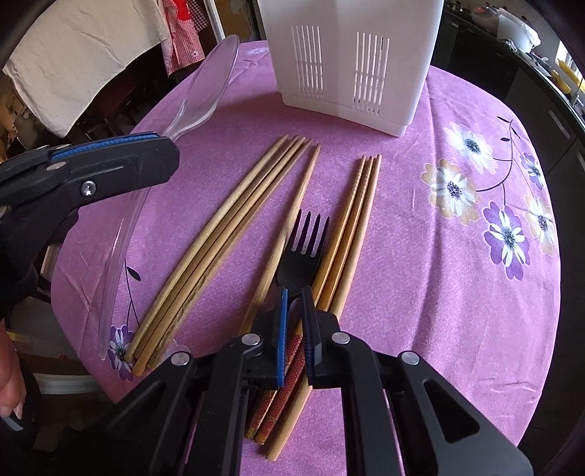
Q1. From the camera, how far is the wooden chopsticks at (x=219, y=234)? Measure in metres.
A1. Approximately 0.161 metres.

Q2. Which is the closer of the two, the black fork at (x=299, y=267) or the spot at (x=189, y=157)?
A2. That would be the black fork at (x=299, y=267).

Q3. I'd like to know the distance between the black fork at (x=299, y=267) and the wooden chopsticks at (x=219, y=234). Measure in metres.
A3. The distance is about 0.064 metres.

